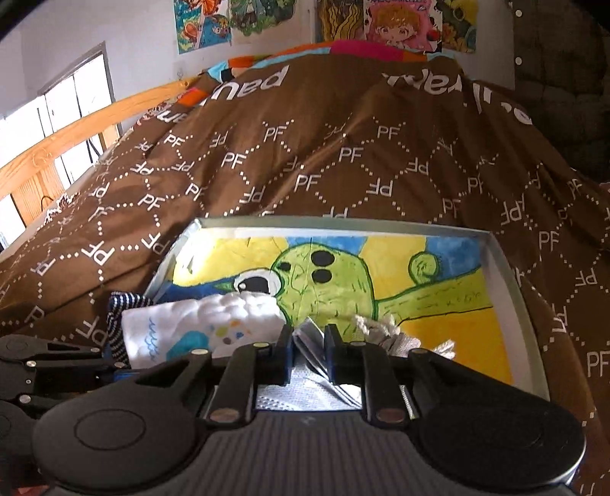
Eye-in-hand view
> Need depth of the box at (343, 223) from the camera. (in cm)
31.2
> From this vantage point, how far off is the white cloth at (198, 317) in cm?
16.4
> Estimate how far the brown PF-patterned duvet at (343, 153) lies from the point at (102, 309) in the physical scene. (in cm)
36.4
